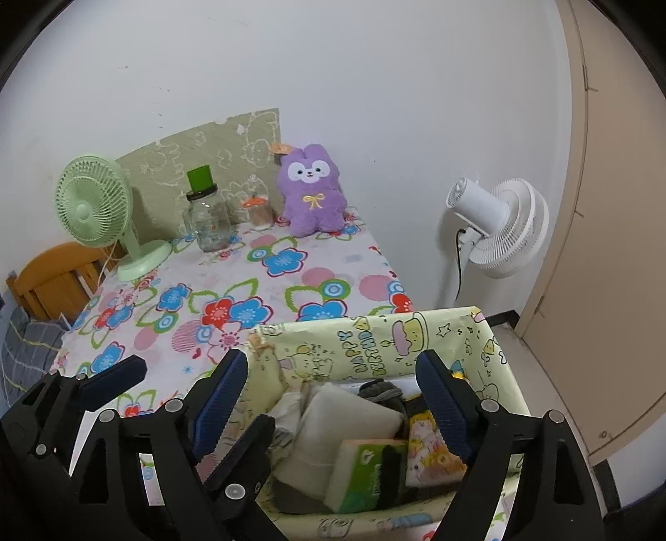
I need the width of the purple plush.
Around 4.8 in
